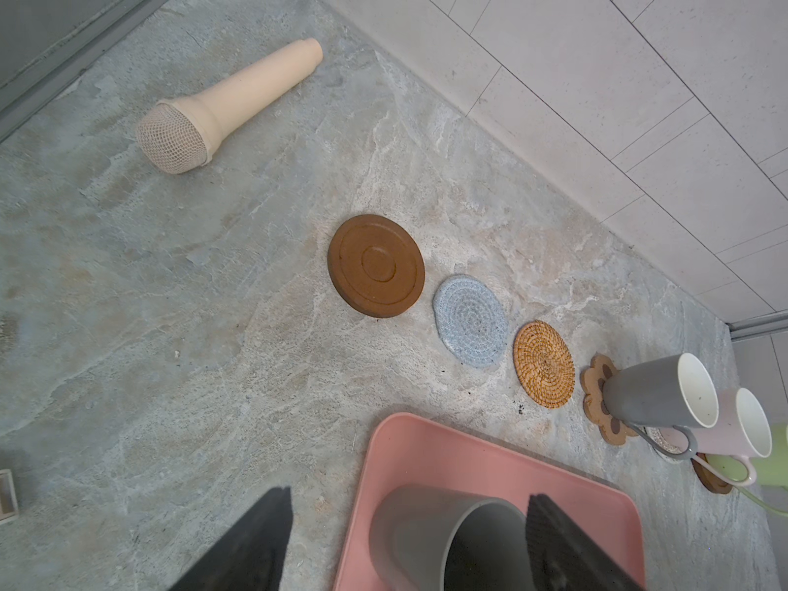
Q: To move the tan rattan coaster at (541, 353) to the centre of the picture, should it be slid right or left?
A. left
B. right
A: A
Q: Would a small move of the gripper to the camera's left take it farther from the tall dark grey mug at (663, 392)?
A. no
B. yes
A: B
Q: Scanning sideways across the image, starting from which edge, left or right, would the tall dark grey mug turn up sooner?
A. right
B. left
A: A
